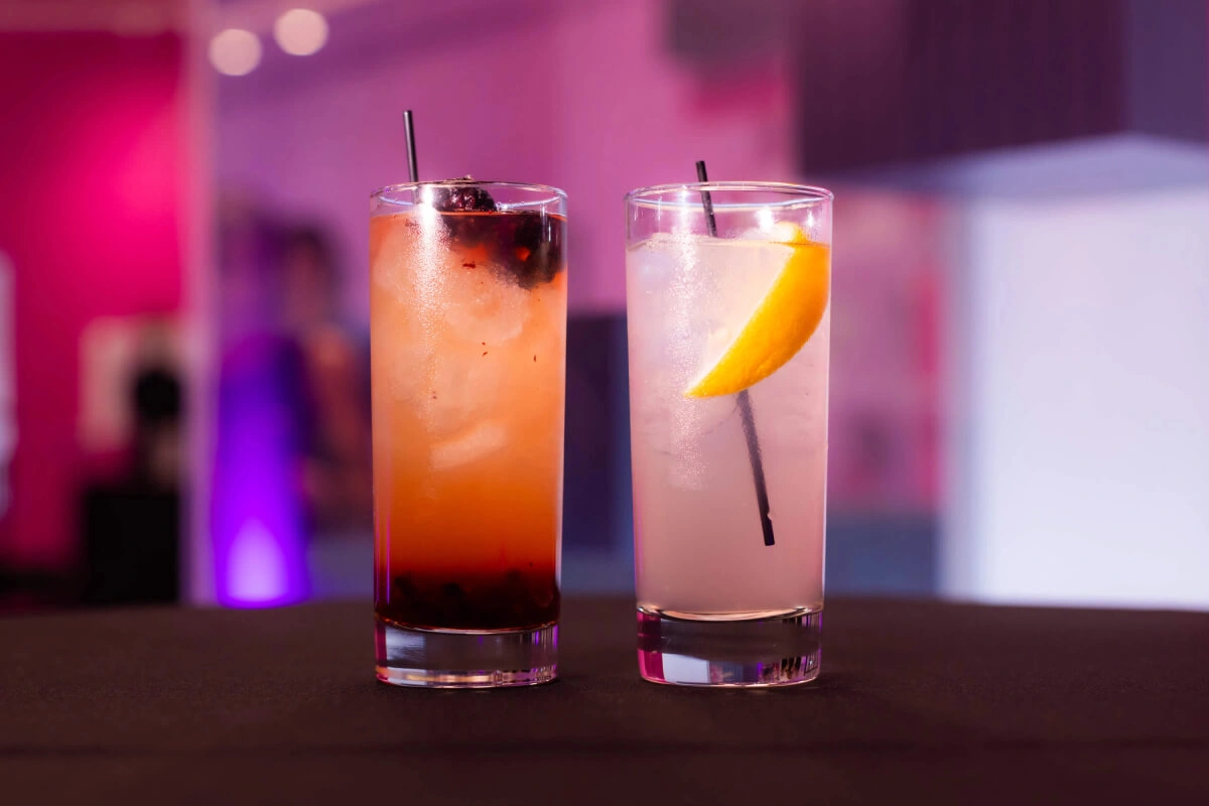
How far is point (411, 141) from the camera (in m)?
0.716
